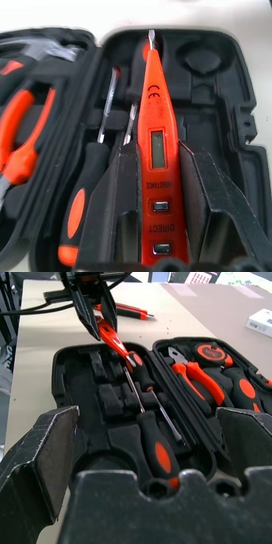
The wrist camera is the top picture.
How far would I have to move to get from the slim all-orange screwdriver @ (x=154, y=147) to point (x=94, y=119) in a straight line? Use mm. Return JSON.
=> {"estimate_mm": 108}
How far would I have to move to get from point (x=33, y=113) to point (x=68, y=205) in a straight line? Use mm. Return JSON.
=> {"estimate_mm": 94}
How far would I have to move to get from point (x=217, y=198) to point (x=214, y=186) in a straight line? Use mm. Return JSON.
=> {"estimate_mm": 4}
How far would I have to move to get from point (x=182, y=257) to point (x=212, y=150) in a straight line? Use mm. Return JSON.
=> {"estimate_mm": 116}
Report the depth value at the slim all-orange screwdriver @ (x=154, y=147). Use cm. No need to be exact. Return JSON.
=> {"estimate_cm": 9}
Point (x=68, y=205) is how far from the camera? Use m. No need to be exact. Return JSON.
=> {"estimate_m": 0.15}
